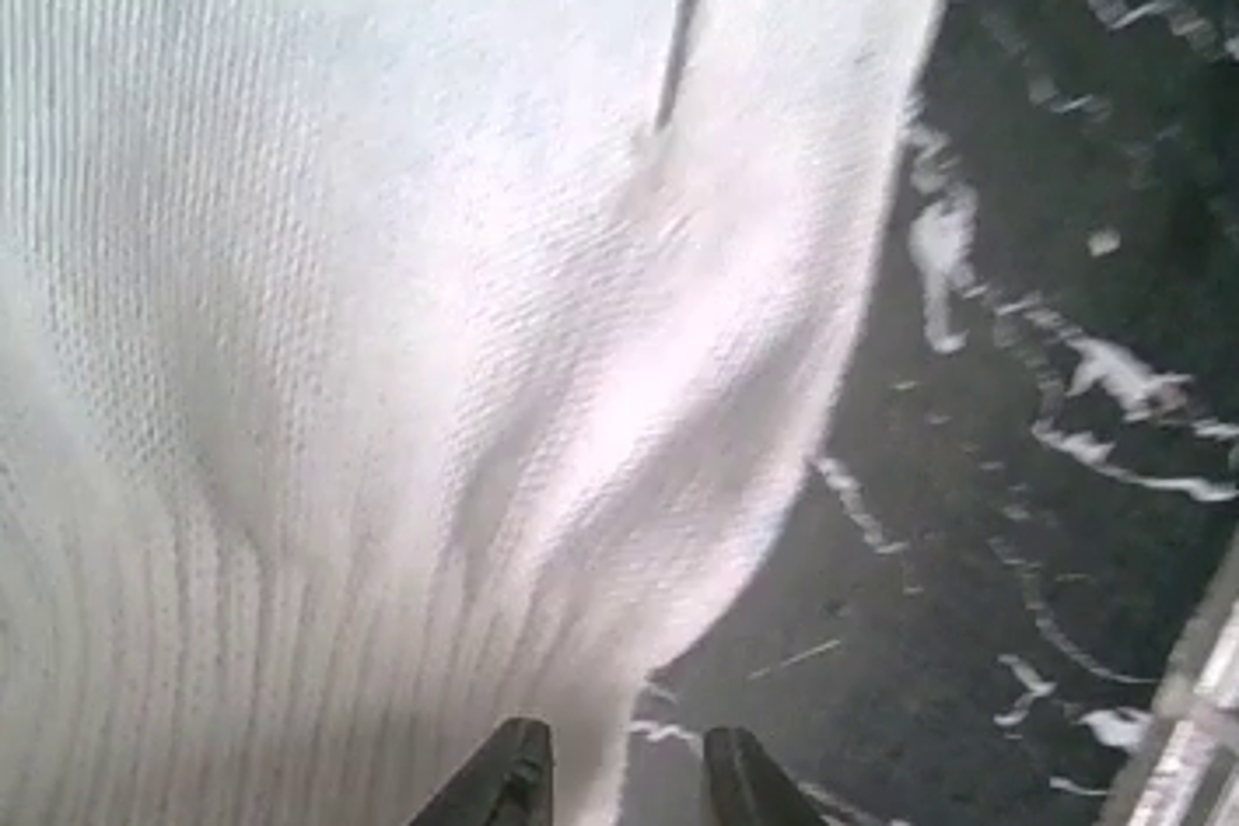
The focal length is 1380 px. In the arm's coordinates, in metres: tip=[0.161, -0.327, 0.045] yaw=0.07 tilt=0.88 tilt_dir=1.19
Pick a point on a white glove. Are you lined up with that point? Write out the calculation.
White glove: pixel (232, 253)
Where the gripper would land if lowered straight down: (572, 731)
Error right in the picture ~ -0.037 m
Error up in the picture ~ 0.053 m
Picture right, in the arm's axes = (cos(yaw), sin(yaw)) = (cos(0.07), sin(0.07)) = (0.998, 0.070)
Picture up, in the arm's axes = (-sin(yaw), cos(yaw)) = (-0.070, 0.998)
Move = error right * picture right + error up * picture up = -0.037 * (0.998, 0.070) + 0.053 * (-0.070, 0.998) = (-0.041, 0.050) m
Target = tip + move = (0.161, -0.327) + (-0.041, 0.050) = (0.120, -0.277) m
Distance to move = sqrt((-0.041)**2 + 0.050**2) = 0.065 m
Lined up (within 0.02 m)? 0.065 >= 0.02, so no
